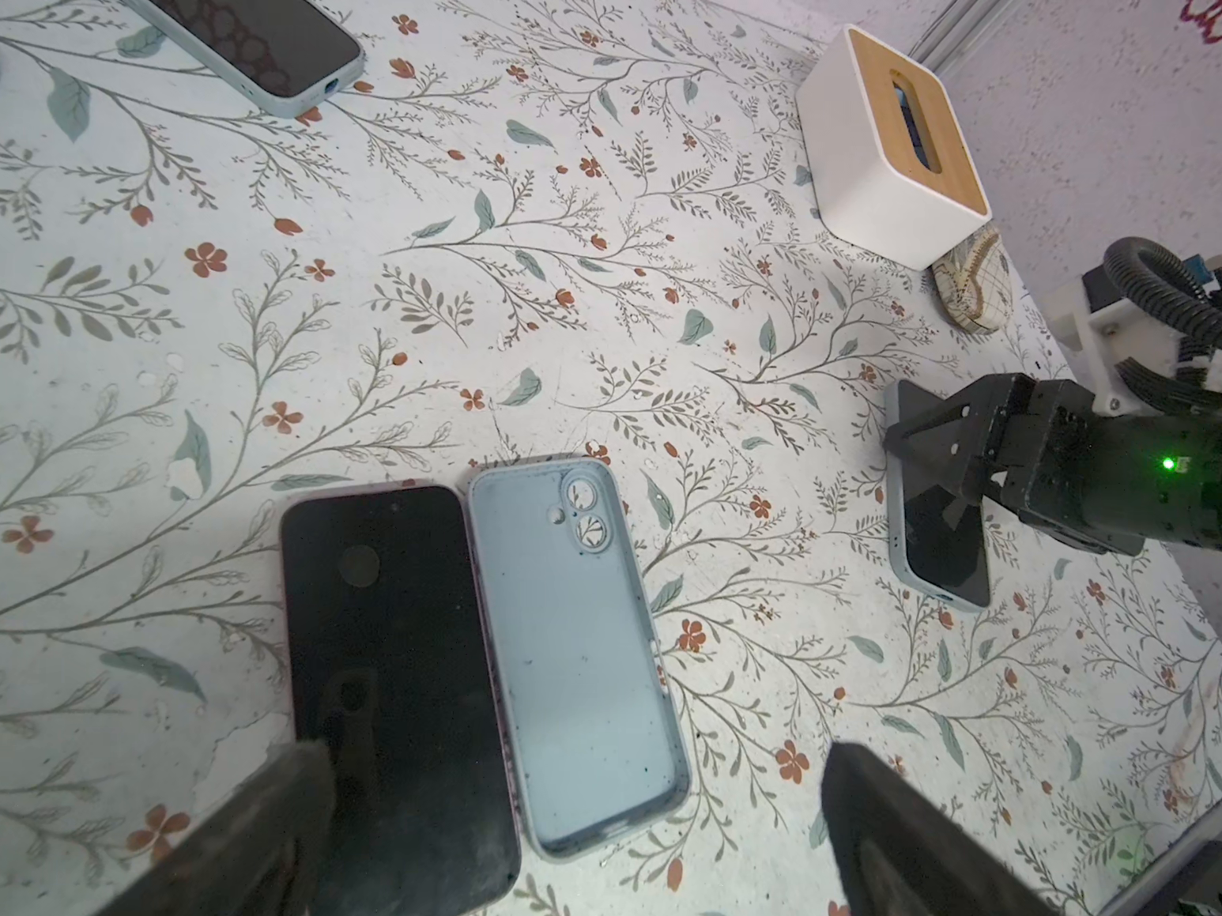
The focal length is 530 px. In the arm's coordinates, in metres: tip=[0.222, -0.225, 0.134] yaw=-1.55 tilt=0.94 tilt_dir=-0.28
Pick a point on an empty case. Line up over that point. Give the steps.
Empty case: pixel (577, 657)
Where the gripper would land: (447, 750)
Offset right in the picture ≈ 0.055 m
Offset up in the picture ≈ 0.033 m
Picture right, in the arm's axes = (cos(yaw), sin(yaw)) = (cos(-1.55), sin(-1.55)) = (0.021, -1.000)
Picture up, in the arm's axes = (-sin(yaw), cos(yaw)) = (1.000, 0.021)
Move = offset right × picture right + offset up × picture up = 0.055 × (0.021, -1.000) + 0.033 × (1.000, 0.021) = (0.034, -0.054) m
New position = tip + move = (0.222, -0.225) + (0.034, -0.054) = (0.256, -0.279) m
Length of the move = √(0.034² + (-0.054)²) = 0.064 m
Lined up to begin with (within 0.02 m)? 0.064 ≥ 0.02, so no
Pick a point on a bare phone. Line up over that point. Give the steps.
Bare phone: pixel (390, 657)
Where the gripper would land: (447, 750)
Offset right in the picture ≈ -0.024 m
Offset up in the picture ≈ 0.031 m
Picture right, in the arm's axes = (cos(yaw), sin(yaw)) = (cos(-1.55), sin(-1.55)) = (0.021, -1.000)
Picture up, in the arm's axes = (-sin(yaw), cos(yaw)) = (1.000, 0.021)
Move = offset right × picture right + offset up × picture up = -0.024 × (0.021, -1.000) + 0.031 × (1.000, 0.021) = (0.030, 0.025) m
New position = tip + move = (0.222, -0.225) + (0.030, 0.025) = (0.252, -0.200) m
Length of the move = √(0.030² + 0.025²) = 0.039 m
Lined up to begin with (within 0.02 m)? 0.039 ≥ 0.02, so no
